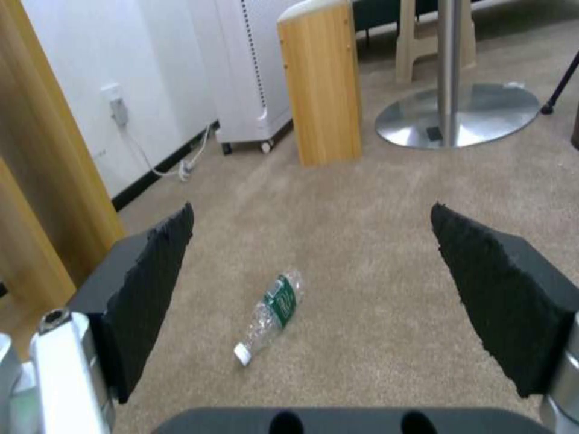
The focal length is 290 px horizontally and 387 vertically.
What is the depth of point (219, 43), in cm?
122.6
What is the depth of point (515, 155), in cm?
81.8
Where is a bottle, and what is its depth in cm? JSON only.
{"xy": [274, 311], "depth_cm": 56.9}
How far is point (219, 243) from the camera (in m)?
0.897
